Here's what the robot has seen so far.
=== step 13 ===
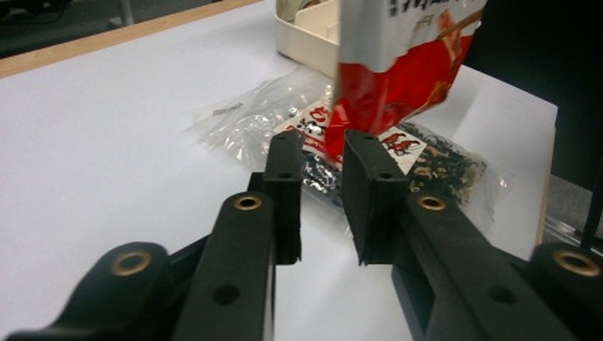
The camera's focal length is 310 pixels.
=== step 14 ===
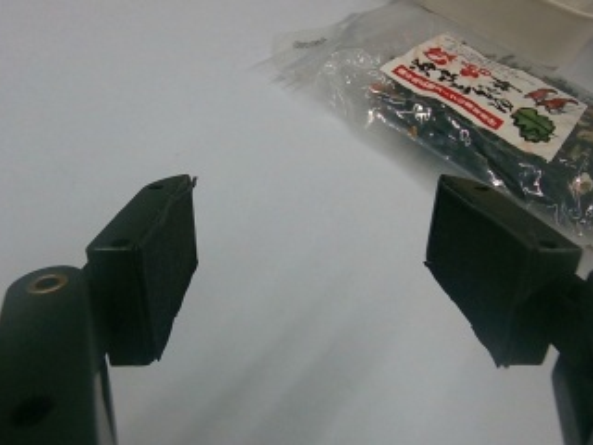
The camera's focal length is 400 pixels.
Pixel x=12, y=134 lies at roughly 8.7 inches from the camera.
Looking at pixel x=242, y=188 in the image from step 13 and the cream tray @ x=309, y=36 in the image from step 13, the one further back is the cream tray @ x=309, y=36 in the image from step 13.
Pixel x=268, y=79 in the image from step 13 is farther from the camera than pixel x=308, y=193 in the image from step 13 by 4.6 inches.
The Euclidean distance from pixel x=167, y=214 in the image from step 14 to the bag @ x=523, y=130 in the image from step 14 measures 9.5 inches.
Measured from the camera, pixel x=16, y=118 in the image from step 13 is 11.0 inches away.
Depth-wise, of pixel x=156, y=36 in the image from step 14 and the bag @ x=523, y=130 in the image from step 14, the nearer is the bag @ x=523, y=130 in the image from step 14.
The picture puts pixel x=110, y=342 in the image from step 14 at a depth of 3.0 inches.
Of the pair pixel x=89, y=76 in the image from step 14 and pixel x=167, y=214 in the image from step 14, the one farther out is pixel x=89, y=76 in the image from step 14.
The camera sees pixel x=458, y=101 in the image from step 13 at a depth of 16.7 inches.
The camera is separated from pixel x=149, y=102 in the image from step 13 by 12.7 inches.
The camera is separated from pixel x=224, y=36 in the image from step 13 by 17.7 inches.
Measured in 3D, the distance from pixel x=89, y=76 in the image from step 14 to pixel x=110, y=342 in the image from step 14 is 9.4 inches.
